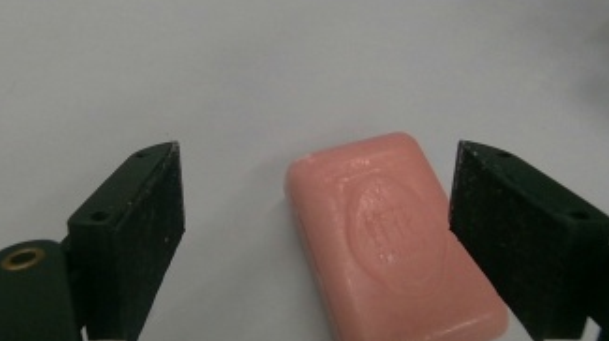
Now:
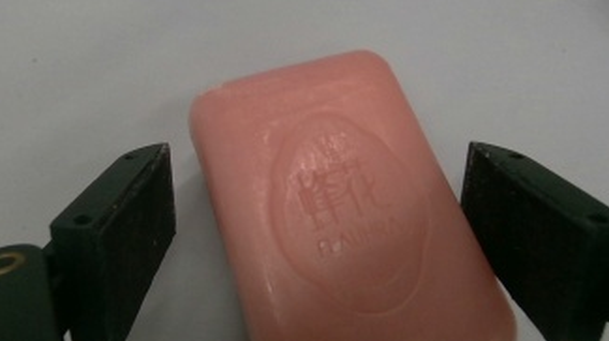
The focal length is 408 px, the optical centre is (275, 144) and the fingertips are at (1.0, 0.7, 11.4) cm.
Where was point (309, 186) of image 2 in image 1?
[370, 220]
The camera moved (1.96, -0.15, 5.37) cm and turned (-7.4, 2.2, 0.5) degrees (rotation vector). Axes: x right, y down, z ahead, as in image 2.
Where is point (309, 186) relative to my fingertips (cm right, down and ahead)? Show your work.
Same point in image 1: (370, 220)
Lens distortion: small
Without the rotation = (370, 220) rotated by (7.4, -2.2, -0.5) degrees = (353, 165)
Parallax in x = 353 − 309 = 44 px
Pixels from centre = 353 − 275 = 78 px
Depth = (focal length × move right − pixels from centre × move ahead) ÷ parallax = (408 × 1.96 − 78 × 5.37) ÷ 44 = (799.68 − 418.86) ÷ 44 = 380.82 ÷ 44 = 8.7 cm
Right of the camera = (x − centre x) × depth ÷ focal length = (309 − 275) × 8.7 ÷ 408 = 0.7 cm
Down from the camera = (y − centre y) × depth ÷ focal length = (186 − 144) × 8.7 ÷ 408 = 0.9 cm
Offset = (right, down, depth) − fingertips = (0.7, 0.9, 8.7) − (1.0, 0.7, 11.4) = (-0.3, 0.2, -2.7) cm
If I closed now, would that point be between the fingertips? maybe
